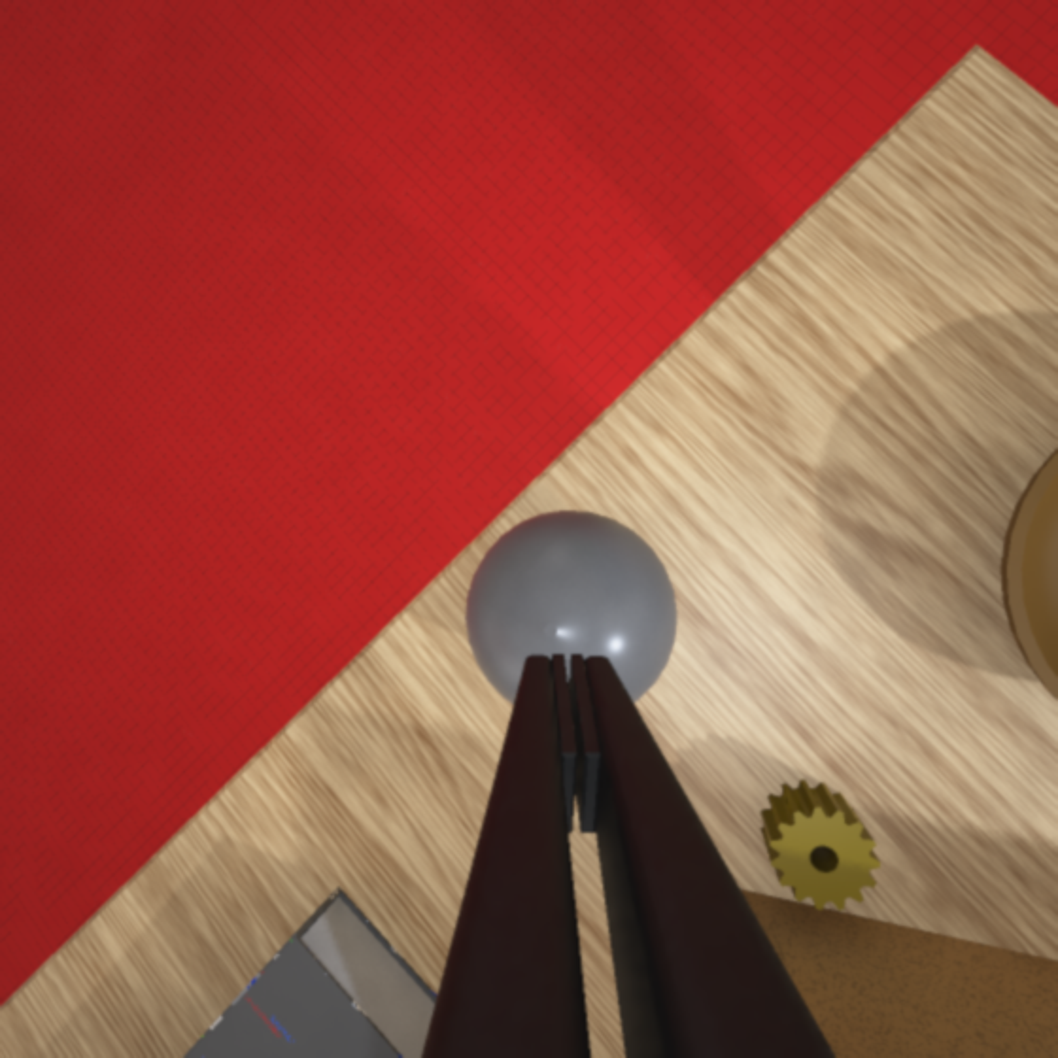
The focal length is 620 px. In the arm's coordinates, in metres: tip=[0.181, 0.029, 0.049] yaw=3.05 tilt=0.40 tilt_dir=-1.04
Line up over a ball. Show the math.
Ball: at (571, 599)
Going straight down, the gripper lands at: (581, 662)
Offset right in the picture ≈ -0.002 m
Offset up in the picture ≈ 0.014 m
Picture right, in the arm's axes = (cos(yaw), sin(yaw)) = (cos(3.05), sin(3.05)) = (-0.996, 0.091)
Picture up, in the arm's axes = (-sin(yaw), cos(yaw)) = (-0.091, -0.996)
Move = offset right × picture right + offset up × picture up = -0.002 × (-0.996, 0.091) + 0.014 × (-0.091, -0.996) = (0.001, -0.014) m
New position = tip + move = (0.181, 0.029) + (0.001, -0.014) = (0.182, 0.015) m
Distance to move = √(0.001² + (-0.014)²) = 0.014 m
Lined up already (within 0.02 m)? 0.014 < 0.02, so yes
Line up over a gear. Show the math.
Gear: at (809, 828)
Going straight down, the gripper lands at: (581, 662)
Offset right in the picture ≈ 0.057 m
Offset up in the picture ≈ -0.047 m
Picture right, in the arm's axes = (cos(yaw), sin(yaw)) = (cos(3.05), sin(3.05)) = (-0.996, 0.091)
Picture up, in the arm's axes = (-sin(yaw), cos(yaw)) = (-0.091, -0.996)
Move = offset right × picture right + offset up × picture up = 0.057 × (-0.996, 0.091) + (-0.047) × (-0.091, -0.996) = (-0.052, 0.052) m
New position = tip + move = (0.181, 0.029) + (-0.052, 0.052) = (0.129, 0.081) m
Distance to move = √((-0.052)² + 0.052²) = 0.074 m
Lined up already (within 0.02 m)? 0.074 ≥ 0.02, so no
